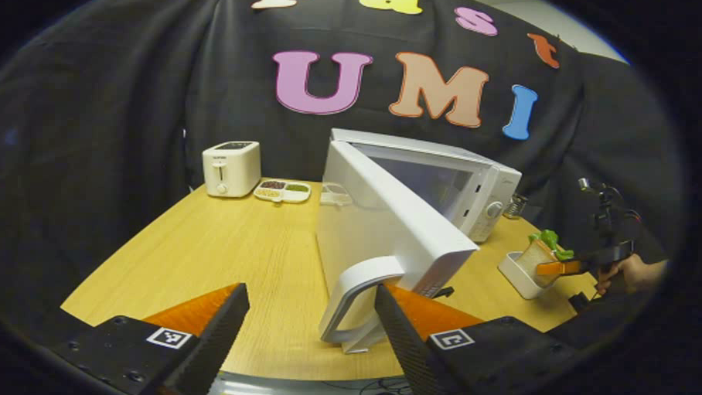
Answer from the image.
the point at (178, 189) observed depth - 74.9 centimeters.
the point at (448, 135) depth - 78.6 centimeters.
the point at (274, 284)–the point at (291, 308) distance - 6.1 centimeters.
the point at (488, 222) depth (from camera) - 52.2 centimeters.
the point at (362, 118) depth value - 75.2 centimeters.
